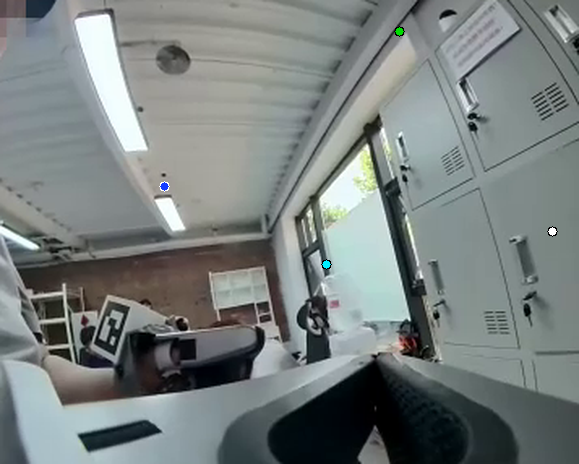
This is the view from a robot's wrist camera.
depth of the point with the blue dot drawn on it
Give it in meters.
3.37

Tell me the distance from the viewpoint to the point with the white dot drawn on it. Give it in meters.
0.30

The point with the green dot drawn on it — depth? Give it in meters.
1.21

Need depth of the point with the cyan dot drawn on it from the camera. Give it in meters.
3.46

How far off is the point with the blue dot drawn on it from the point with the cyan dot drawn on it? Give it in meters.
2.47

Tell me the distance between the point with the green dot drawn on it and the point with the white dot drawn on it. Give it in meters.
1.60

